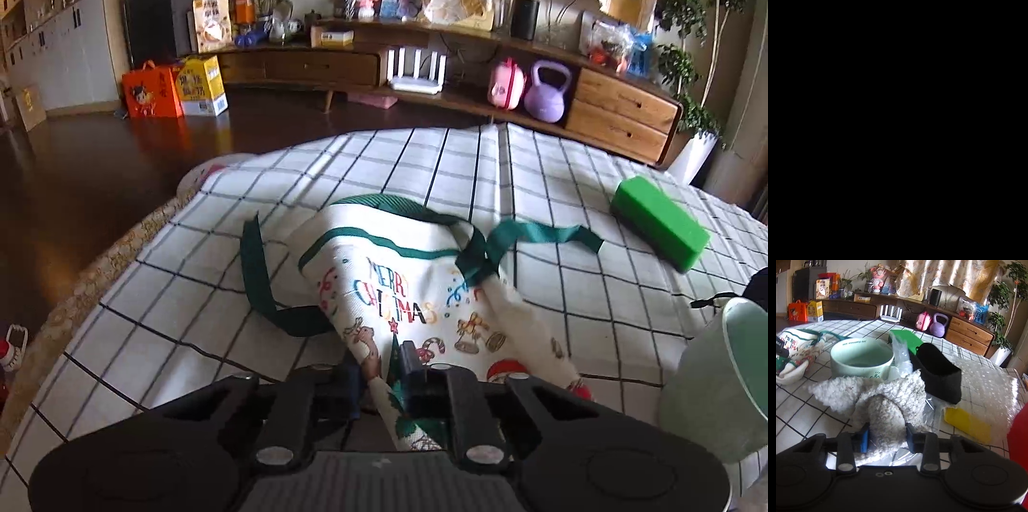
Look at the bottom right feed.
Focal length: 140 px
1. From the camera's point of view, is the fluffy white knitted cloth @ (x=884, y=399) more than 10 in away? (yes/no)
No
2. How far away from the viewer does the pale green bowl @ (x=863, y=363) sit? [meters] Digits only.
0.238
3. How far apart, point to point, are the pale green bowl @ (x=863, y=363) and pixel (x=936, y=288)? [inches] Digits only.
68.6
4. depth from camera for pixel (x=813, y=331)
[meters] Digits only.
0.318
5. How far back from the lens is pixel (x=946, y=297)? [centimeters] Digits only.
151.3
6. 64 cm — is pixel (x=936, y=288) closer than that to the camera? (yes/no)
No
